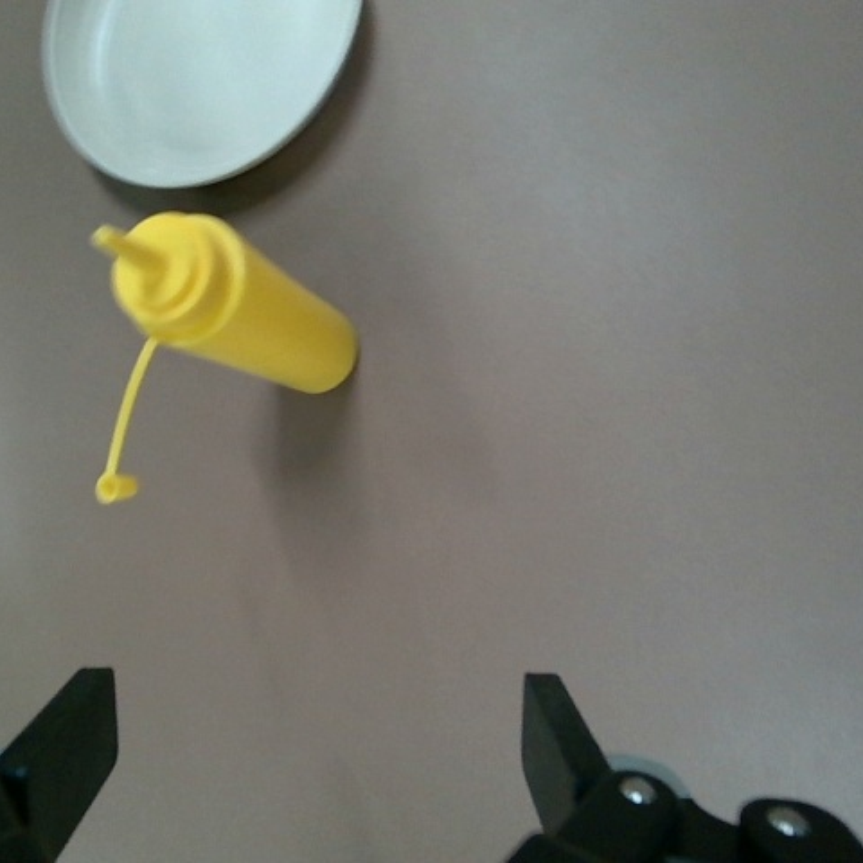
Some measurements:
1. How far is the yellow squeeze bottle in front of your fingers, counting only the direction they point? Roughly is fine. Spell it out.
Eighty millimetres.
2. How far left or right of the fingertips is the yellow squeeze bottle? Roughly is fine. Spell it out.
Left forty-six millimetres.
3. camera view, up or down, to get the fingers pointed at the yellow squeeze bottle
Up.
